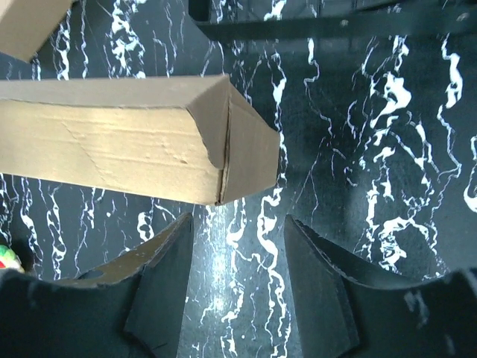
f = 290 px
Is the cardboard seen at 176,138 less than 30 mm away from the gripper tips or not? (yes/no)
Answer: No.
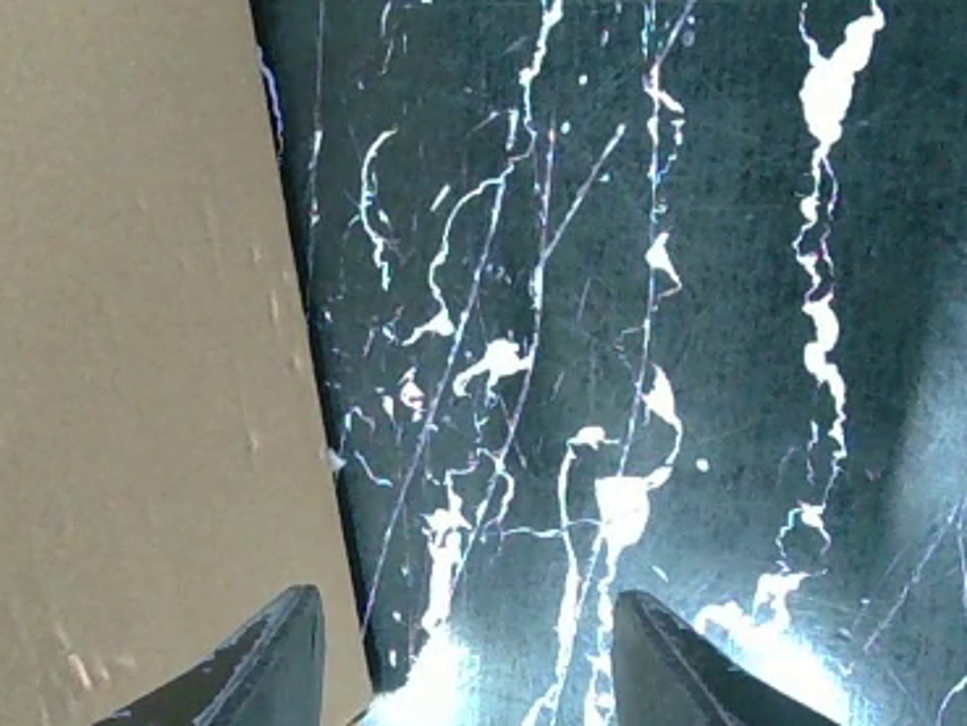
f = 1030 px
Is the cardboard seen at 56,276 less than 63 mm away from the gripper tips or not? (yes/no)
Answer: No.
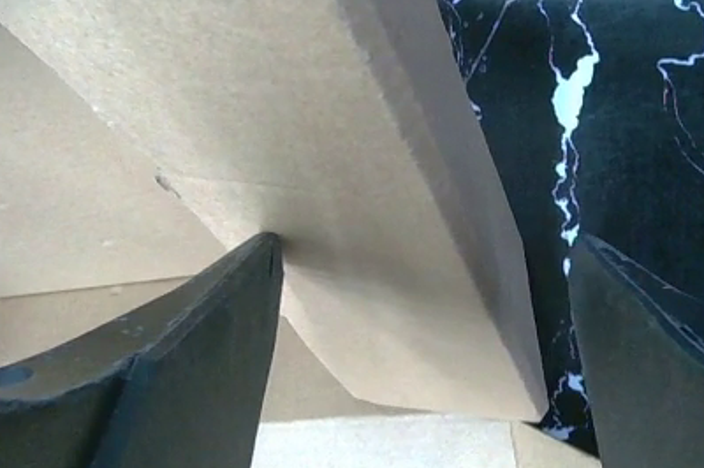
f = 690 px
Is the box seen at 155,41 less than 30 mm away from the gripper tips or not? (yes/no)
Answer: No.
